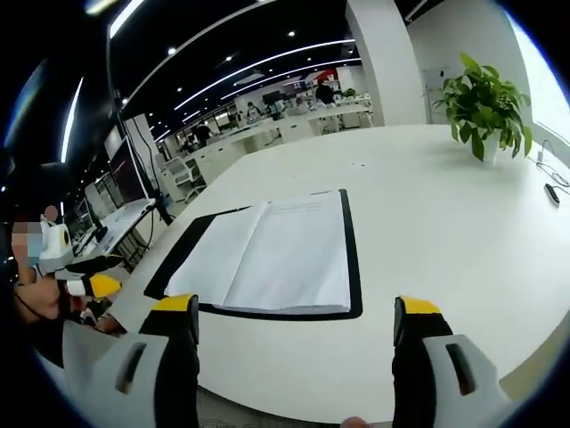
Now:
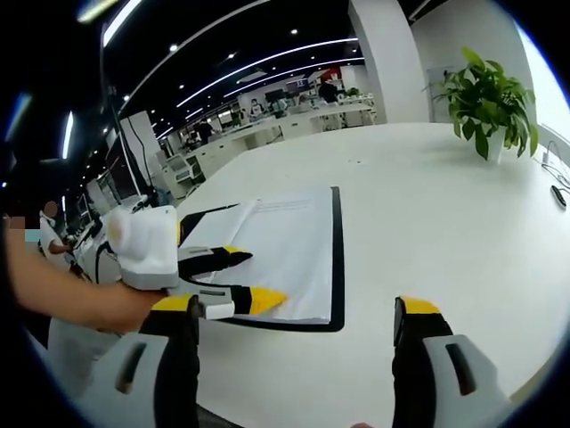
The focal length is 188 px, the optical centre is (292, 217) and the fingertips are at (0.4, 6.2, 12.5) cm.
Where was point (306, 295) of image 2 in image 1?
[323, 289]
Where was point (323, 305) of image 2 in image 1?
[342, 295]
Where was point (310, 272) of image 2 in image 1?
[325, 269]
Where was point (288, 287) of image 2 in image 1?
[304, 283]
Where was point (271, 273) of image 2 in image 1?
[287, 271]
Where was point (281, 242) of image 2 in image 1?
[297, 242]
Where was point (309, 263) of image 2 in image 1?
[324, 261]
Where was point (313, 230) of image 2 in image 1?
[326, 230]
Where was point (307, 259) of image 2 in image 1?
[322, 258]
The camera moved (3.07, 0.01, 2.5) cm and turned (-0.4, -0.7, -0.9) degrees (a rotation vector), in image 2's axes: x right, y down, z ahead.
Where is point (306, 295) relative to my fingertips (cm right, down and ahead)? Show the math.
Match in image 1: (323, 289)
Lens distortion: too large to triangulate
Depth by eye: about 20.5 cm
Right of the camera: about 1.7 cm
Down from the camera: about 9.0 cm
Offset = (right, down, depth) - fingertips = (1.7, 9.0, 20.5) - (0.4, 6.2, 12.5) = (1.3, 2.8, 8.0) cm
Would closing now pinch that exact spot? no
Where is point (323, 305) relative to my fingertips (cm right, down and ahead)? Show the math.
Match in image 1: (342, 295)
Lens distortion: too large to triangulate
Depth by eye: about 19.1 cm
Right of the camera: about 3.5 cm
Down from the camera: about 9.7 cm
Offset = (right, down, depth) - fingertips = (3.5, 9.7, 19.1) - (0.4, 6.2, 12.5) = (3.1, 3.5, 6.6) cm
Would closing now pinch that exact spot? no
